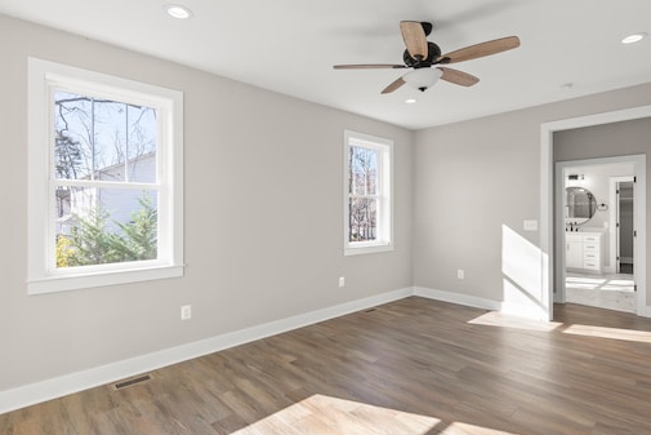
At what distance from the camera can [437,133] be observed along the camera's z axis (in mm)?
5465

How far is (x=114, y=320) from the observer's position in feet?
9.86

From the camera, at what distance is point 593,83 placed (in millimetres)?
3599

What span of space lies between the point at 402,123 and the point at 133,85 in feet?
11.8

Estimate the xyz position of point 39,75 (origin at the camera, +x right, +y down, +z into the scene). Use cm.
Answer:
(-206, -103, 268)

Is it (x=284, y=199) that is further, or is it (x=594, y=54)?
(x=284, y=199)

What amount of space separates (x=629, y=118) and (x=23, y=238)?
571 centimetres

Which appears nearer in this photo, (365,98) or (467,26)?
(467,26)

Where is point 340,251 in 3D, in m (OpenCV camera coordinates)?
(0.22, 0.44, 4.73)

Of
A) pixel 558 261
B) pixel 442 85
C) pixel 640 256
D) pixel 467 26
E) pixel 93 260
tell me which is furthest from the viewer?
pixel 558 261

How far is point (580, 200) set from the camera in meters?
8.06

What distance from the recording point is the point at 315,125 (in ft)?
14.5

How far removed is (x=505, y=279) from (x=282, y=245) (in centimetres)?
305

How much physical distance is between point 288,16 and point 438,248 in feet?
13.3

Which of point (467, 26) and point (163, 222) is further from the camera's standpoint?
point (163, 222)

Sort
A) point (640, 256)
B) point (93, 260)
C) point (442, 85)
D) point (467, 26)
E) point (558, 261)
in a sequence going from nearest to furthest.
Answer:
point (467, 26)
point (93, 260)
point (442, 85)
point (640, 256)
point (558, 261)

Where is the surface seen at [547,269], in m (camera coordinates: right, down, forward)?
(2.80, 0.65, 4.31)

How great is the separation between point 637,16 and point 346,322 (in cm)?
393

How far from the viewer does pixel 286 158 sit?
4135 mm

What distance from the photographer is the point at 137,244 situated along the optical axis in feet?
10.7

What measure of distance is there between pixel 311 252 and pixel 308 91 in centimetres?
189

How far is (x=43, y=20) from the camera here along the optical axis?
263 centimetres

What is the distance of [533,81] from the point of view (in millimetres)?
3578
